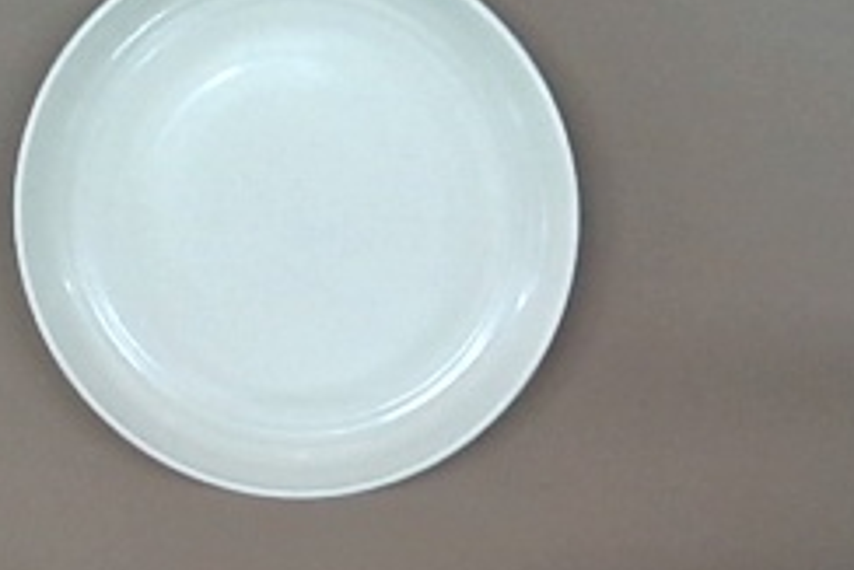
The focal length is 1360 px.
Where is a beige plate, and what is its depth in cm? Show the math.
Pixel: (302, 211)
Edges: (12, 215), (579, 215)
Size in pixels = 579 − 12 = 567 px
True size ≈ 20.0 cm
Distance = focal length × true size / size in pixels = 1360 × 20.0 / 567 = 48.0 cm
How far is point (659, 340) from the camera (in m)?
0.515
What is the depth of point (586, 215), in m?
0.500
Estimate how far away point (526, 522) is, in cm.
53.9
